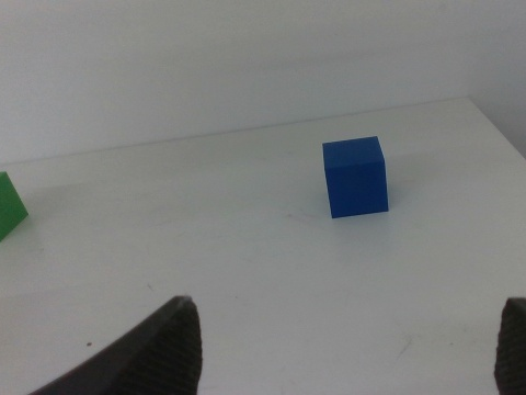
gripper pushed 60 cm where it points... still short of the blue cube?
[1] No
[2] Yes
1
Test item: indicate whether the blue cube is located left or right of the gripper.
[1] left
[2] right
2
